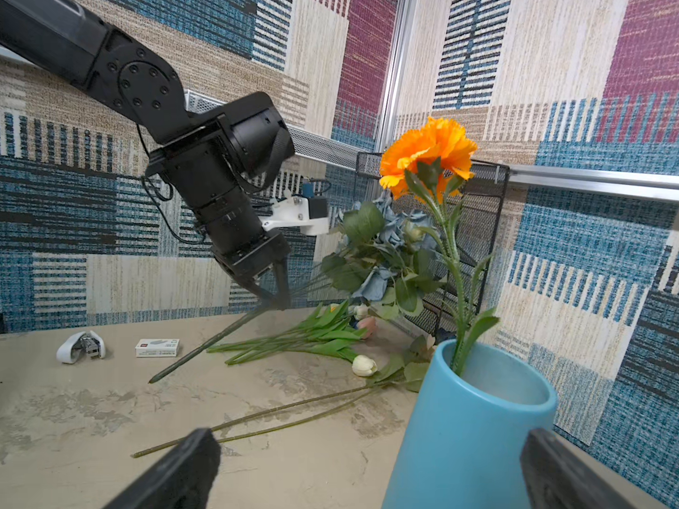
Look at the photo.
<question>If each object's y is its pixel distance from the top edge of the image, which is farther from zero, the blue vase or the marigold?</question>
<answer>the blue vase</answer>
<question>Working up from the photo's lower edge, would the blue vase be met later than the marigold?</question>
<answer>no</answer>
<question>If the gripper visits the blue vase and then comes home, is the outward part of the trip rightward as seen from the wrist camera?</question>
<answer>yes</answer>
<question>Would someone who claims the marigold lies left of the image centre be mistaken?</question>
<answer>yes</answer>
